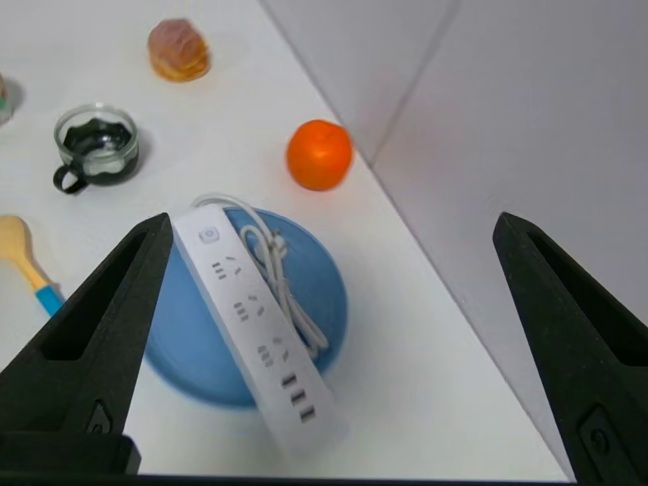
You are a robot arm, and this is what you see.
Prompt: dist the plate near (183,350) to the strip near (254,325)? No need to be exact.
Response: Somewhere around 3 inches.

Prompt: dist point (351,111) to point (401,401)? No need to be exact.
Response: Somewhere around 14 inches.

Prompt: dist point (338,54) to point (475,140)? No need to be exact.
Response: Somewhere around 9 inches.

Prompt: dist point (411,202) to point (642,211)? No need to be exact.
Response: Somewhere around 9 inches.

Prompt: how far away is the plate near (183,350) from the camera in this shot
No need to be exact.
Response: It's 15 inches away.

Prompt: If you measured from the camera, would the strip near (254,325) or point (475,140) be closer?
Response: Should be the strip near (254,325).

